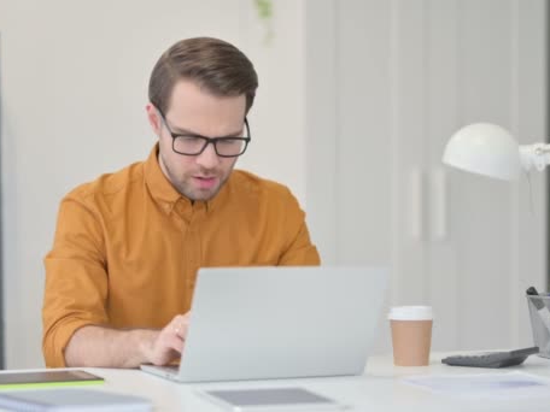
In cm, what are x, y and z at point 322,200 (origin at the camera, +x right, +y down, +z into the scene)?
(15, -2, 354)

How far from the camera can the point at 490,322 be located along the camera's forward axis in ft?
12.5

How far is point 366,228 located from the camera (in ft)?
11.9

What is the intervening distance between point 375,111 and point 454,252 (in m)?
0.55

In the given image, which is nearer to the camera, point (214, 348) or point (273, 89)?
point (214, 348)

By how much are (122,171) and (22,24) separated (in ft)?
4.75

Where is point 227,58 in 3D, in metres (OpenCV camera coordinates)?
(-0.10, -0.30, 2.26)

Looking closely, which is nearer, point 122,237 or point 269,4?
point 122,237

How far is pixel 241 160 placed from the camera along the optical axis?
12.4ft

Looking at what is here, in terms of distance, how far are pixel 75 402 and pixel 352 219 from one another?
224cm

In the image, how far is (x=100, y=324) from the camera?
2.20 m

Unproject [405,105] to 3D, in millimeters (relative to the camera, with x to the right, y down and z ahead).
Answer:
(431, -332, 3673)

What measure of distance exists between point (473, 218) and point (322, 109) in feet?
2.22

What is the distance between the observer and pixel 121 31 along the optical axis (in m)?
3.80

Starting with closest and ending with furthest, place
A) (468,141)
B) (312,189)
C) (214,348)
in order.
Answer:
(214,348) < (468,141) < (312,189)

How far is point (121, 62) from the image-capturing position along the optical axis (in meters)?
3.80

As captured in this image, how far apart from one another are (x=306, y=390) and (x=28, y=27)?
94.6 inches

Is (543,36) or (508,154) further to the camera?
(543,36)

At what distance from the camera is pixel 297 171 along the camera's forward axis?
139 inches

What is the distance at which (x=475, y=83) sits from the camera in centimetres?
378

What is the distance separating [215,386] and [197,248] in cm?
76

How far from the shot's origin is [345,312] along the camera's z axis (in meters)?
1.80

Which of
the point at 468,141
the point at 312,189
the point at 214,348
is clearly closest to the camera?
the point at 214,348
